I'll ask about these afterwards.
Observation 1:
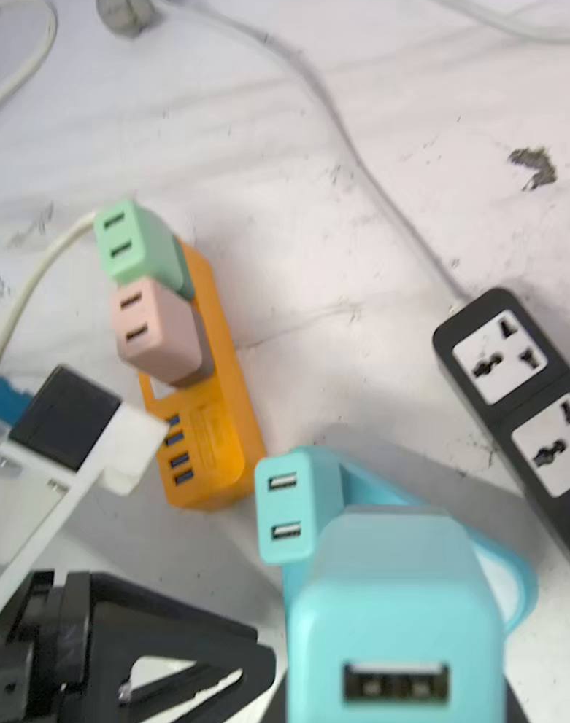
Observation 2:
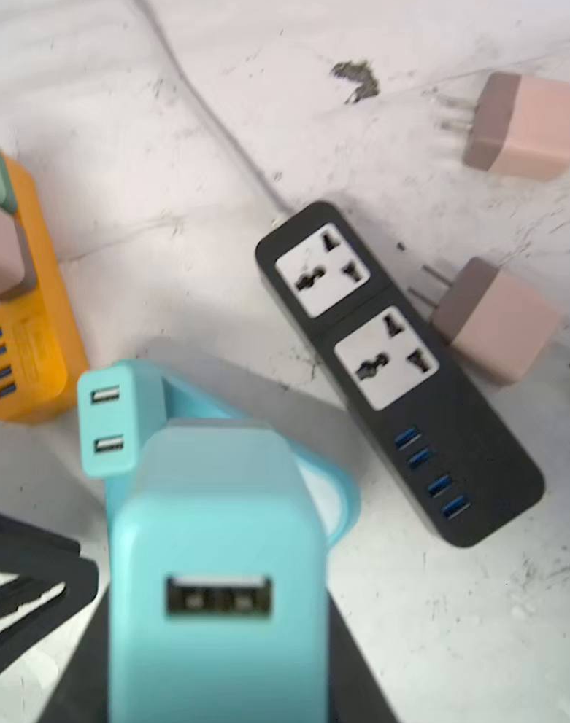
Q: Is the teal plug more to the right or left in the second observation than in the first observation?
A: left
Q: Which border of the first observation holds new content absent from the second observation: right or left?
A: left
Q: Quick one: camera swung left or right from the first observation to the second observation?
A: right
